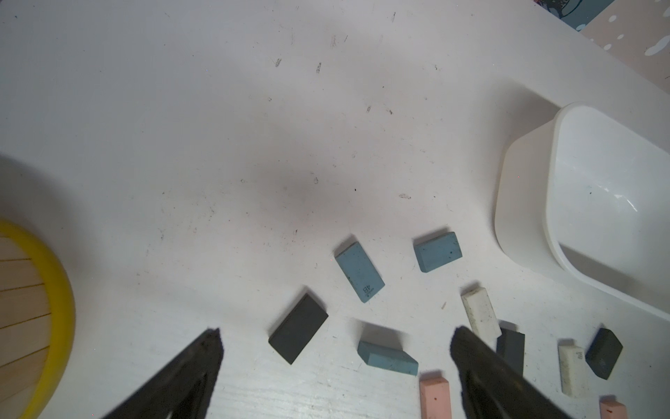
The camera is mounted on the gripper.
Lengthwise, the blue eraser at x=357, y=266 comes in at around 4.5 centimetres.
Measured across, the white eraser at x=480, y=313 comes to 2.6 centimetres.
The distance separating the blue eraser at x=357, y=266 and the slate-blue eraser at x=380, y=357 is roughly 6.8 centimetres.
